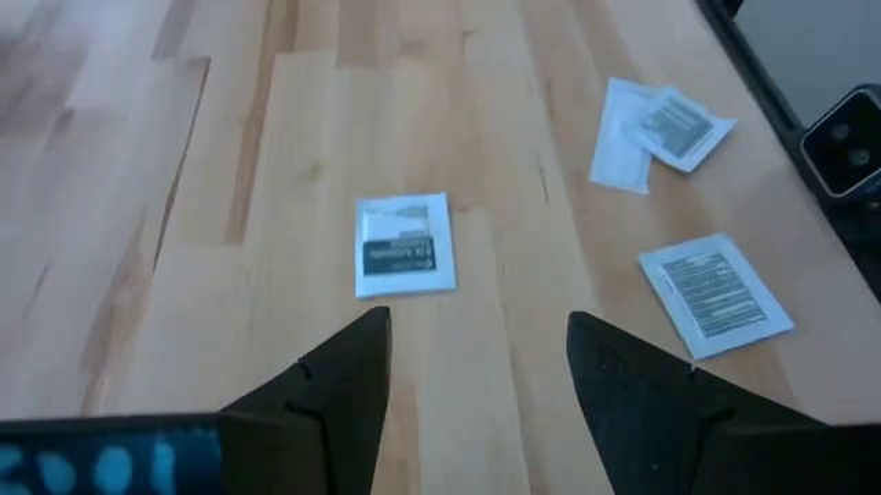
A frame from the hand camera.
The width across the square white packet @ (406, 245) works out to 4.9 cm.
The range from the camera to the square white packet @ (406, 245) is 23.2 cm.
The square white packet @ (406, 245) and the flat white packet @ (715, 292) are 15.6 cm apart.
